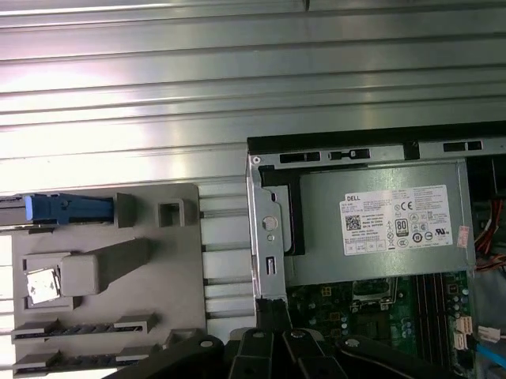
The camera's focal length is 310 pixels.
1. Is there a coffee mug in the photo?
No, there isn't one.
2. Judging by the image, how wide do you think the white label seen at <379, 225> is? I need it in cm.
4.1 cm
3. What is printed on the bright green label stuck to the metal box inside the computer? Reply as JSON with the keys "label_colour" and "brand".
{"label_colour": "white, not bright green", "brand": "DELL"}
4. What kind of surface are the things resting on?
A ribbed, silver metal surface
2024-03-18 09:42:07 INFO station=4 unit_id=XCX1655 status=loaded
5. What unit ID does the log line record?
XCX1655
